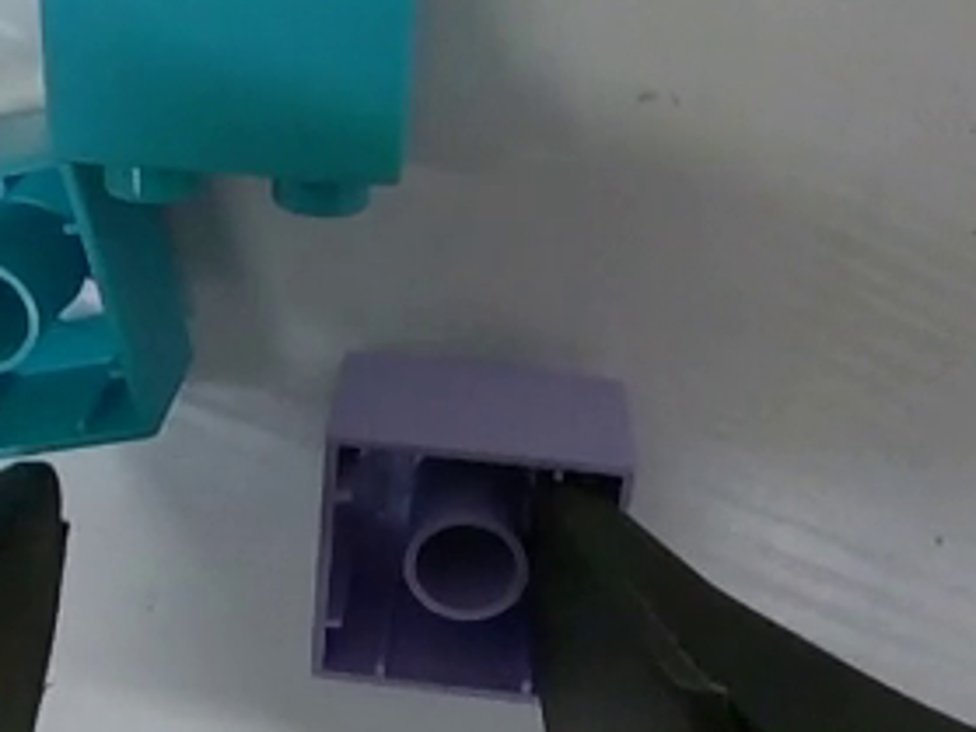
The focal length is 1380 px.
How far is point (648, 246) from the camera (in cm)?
15.0
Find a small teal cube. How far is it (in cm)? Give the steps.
Location: (229, 36)
Edges: (42, 42), (412, 63)
Span in the image = sqrt((412 - 42)**2 + (63 - 42)**2) = 371 px
Physical span ~ 3.1 cm
Distance = focal length * physical span / span in the image = 1380 * 3.1 / 371 = 11.5 cm
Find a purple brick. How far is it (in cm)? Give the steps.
Location: (439, 439)
Edges: (453, 687), (491, 360)
Span in the image = sqrt((491 - 453)**2 + (687 - 360)**2) = 329 px
Physical span ~ 3.6 cm
Distance = focal length * physical span / span in the image = 1380 * 3.6 / 329 = 15.1 cm
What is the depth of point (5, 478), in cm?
13.9
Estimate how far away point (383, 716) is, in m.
0.182
